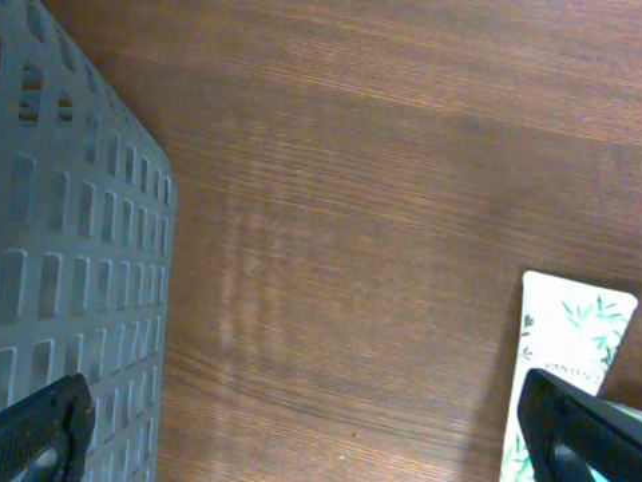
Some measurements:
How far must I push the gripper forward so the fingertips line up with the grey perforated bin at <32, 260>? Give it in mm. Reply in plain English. Looks like 77 mm.
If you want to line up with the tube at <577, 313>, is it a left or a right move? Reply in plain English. Pretty sure it's right.
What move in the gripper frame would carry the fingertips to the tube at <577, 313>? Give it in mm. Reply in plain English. The gripper should go 206 mm to the right, 123 mm down and 203 mm forward.
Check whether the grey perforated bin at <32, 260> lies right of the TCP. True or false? false
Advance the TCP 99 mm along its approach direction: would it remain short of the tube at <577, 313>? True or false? true
